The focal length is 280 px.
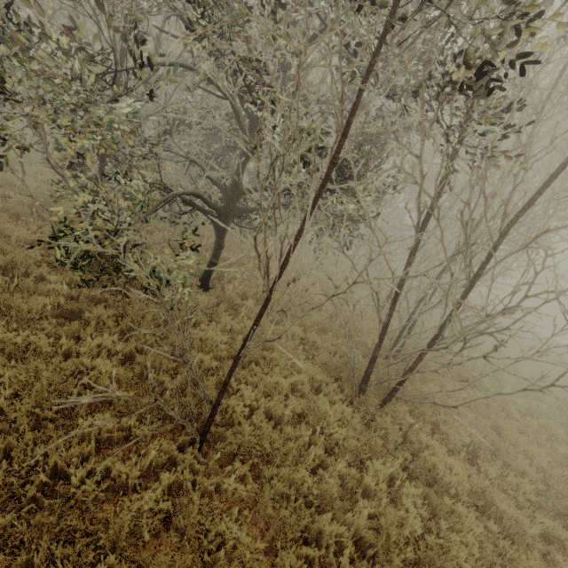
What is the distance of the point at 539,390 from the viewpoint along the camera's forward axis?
4.55 meters

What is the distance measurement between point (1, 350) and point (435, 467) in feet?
26.3

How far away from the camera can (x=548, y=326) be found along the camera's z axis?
3494cm

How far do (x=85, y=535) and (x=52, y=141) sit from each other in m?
8.00

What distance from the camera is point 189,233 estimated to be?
17.0ft

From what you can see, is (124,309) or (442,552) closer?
(442,552)

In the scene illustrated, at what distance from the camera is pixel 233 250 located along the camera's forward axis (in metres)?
12.0

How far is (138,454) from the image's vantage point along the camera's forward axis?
3.97m

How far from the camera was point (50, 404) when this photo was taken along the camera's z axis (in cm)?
362

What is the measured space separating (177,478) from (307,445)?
86.7 inches

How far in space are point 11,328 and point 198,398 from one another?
315 centimetres

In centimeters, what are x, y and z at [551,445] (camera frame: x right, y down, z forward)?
(787, 476, 835)

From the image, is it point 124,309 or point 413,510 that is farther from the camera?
point 124,309

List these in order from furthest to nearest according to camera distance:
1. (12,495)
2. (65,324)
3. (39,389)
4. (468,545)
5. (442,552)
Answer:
(65,324) → (468,545) → (442,552) → (39,389) → (12,495)

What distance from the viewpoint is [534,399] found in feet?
36.1

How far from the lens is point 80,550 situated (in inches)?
110

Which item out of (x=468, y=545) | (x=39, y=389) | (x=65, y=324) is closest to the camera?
(x=39, y=389)

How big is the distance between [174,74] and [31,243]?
6397mm

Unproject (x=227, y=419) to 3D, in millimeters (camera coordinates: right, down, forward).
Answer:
(-955, 2293, 4812)

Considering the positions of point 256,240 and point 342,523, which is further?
point 342,523

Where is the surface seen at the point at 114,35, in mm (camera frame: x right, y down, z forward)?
(-3297, -4838, 5539)

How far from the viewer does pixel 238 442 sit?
14.0 feet
